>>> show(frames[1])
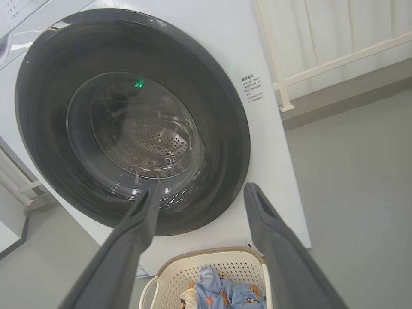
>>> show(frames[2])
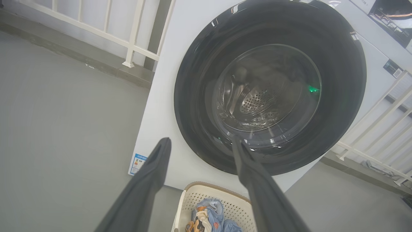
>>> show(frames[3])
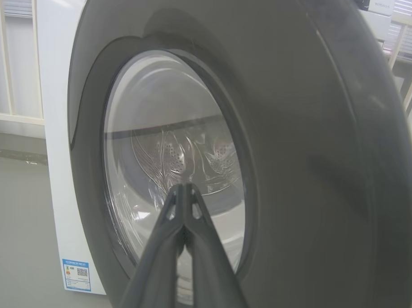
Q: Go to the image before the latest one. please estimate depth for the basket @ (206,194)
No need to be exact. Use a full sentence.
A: Seen from the camera, the basket @ (206,194) lies at a depth of 56 centimeters.
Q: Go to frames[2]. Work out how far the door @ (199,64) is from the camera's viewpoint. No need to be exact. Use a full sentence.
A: Looking through the camera, the door @ (199,64) is about 36 centimeters away.
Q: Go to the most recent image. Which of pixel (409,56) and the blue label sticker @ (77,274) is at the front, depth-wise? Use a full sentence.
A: Of pixel (409,56) and the blue label sticker @ (77,274), the one in front from the camera's view is the blue label sticker @ (77,274).
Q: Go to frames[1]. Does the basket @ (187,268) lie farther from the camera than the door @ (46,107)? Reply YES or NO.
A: YES
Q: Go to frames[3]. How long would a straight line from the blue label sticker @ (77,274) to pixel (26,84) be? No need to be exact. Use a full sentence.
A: The distance from the blue label sticker @ (77,274) to pixel (26,84) is 121 centimeters.
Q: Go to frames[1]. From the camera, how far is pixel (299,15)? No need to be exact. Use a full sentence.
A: Along the camera's viewing axis, pixel (299,15) is 114 centimeters out.
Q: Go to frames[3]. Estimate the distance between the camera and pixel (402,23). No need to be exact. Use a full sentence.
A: The camera is separated from pixel (402,23) by 117 centimeters.
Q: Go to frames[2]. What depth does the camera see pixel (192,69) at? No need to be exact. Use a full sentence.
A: The camera sees pixel (192,69) at a depth of 36 centimeters.
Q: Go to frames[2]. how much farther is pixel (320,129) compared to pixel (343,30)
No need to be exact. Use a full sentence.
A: Behind pixel (343,30), at a greater camera distance, sits pixel (320,129), by 14 centimeters.
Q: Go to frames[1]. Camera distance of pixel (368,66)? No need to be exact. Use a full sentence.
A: The picture puts pixel (368,66) at a depth of 128 centimeters.
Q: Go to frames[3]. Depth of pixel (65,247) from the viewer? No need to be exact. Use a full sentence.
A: Along the camera's viewing axis, pixel (65,247) is 50 centimeters out.
